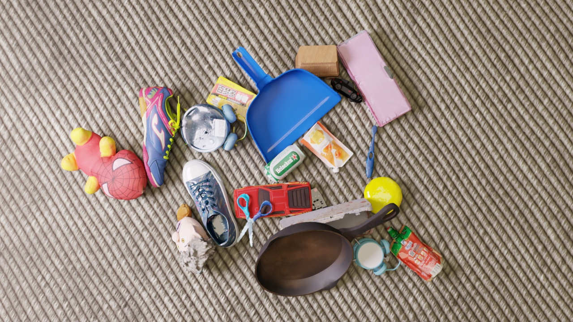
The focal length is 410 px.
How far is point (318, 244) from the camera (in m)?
0.902
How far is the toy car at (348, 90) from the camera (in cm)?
101.6
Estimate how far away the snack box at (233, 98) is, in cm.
102.9
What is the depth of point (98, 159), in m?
0.938
